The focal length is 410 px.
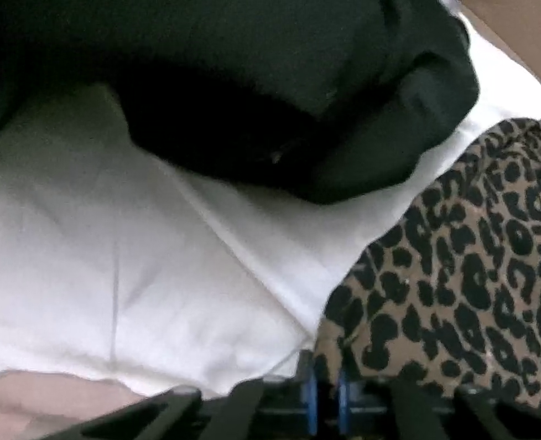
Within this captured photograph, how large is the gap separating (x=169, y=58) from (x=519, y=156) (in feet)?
0.887

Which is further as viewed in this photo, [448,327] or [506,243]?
[506,243]

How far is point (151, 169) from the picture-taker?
0.171m

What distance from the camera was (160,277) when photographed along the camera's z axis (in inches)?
6.15

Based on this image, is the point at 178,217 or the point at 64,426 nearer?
the point at 64,426

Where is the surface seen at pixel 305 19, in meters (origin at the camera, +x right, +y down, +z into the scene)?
(0.008, -0.059, 0.109)

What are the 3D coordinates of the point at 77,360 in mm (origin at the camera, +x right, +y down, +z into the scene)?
(-73, 50, 134)

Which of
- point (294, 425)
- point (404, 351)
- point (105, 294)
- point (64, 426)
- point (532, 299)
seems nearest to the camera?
point (294, 425)

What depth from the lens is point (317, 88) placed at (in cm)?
10.5

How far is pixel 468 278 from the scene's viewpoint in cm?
21.2

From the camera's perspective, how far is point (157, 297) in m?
0.153

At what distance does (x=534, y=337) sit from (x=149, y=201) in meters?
0.232

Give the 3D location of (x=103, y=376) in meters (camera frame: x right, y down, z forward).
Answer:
(-0.064, 0.056, 0.134)

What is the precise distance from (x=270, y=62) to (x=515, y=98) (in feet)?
1.207

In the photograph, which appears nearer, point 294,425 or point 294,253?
point 294,425

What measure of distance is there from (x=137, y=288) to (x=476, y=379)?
0.568 feet

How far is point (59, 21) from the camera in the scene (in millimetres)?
96

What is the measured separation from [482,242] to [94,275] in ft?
0.697

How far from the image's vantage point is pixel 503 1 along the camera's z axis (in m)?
0.480

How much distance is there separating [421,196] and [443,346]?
0.086 metres

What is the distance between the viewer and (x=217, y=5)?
0.102 meters

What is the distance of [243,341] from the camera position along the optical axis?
15.6 cm

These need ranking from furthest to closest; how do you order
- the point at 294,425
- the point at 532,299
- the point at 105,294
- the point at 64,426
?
1. the point at 532,299
2. the point at 105,294
3. the point at 64,426
4. the point at 294,425
